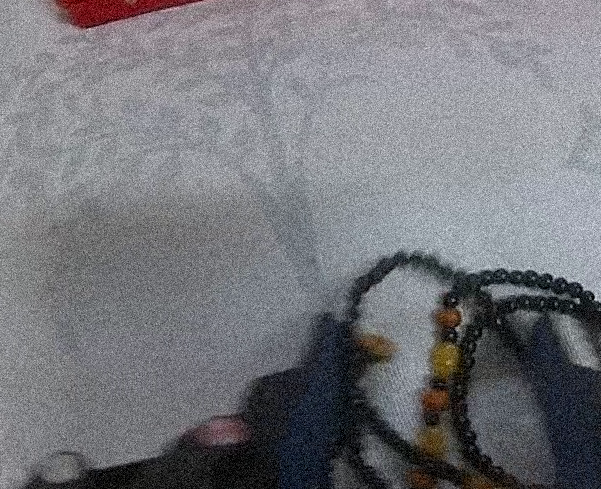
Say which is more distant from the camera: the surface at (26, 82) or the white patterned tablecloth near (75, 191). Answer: The surface at (26, 82)
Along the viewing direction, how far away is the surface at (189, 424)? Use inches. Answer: 5.0 inches
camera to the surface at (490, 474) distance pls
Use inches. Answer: 4.3 inches
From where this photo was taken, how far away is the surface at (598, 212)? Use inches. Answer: 5.1 inches
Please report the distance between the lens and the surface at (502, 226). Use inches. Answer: 5.3 inches
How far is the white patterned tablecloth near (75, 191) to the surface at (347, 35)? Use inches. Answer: 3.9 inches
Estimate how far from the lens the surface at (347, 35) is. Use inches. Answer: 6.6 inches
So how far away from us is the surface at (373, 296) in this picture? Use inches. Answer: 5.2 inches
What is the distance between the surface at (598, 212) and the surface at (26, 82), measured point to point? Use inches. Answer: 7.8 inches
